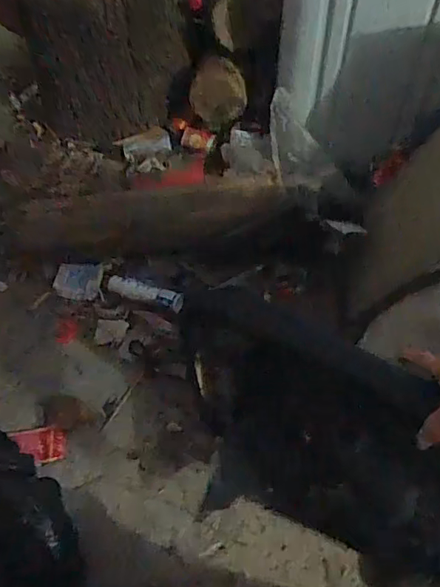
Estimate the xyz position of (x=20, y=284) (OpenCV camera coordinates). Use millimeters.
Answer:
(-475, -23, 1213)

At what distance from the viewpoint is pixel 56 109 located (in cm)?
144.5

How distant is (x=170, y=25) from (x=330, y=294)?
755 millimetres

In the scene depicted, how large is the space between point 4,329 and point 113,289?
0.868ft

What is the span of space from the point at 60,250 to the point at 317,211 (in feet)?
2.02

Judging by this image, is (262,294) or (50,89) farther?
(50,89)

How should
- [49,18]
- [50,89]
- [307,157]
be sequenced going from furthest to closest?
[50,89] → [49,18] → [307,157]

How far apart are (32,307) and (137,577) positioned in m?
0.63

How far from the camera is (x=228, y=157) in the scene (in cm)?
119.0

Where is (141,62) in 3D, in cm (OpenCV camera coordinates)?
(-20.0, -59.3, 127.6)

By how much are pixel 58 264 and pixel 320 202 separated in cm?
63.4

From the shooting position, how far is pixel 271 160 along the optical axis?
3.733 feet

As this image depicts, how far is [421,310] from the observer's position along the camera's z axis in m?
0.85

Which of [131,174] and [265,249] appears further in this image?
[131,174]

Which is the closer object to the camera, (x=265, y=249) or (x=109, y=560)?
(x=109, y=560)

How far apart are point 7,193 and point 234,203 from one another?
66.1cm

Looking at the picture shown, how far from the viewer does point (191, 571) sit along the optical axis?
86.5cm

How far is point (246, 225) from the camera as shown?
3.468 ft

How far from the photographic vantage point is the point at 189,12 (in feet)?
3.86

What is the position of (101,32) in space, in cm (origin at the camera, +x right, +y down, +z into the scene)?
(-28.6, -63.5, 121.1)

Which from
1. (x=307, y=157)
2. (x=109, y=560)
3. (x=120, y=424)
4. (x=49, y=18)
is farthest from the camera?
(x=49, y=18)

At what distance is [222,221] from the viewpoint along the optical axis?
1056mm

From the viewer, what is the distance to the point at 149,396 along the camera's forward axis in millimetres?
1049
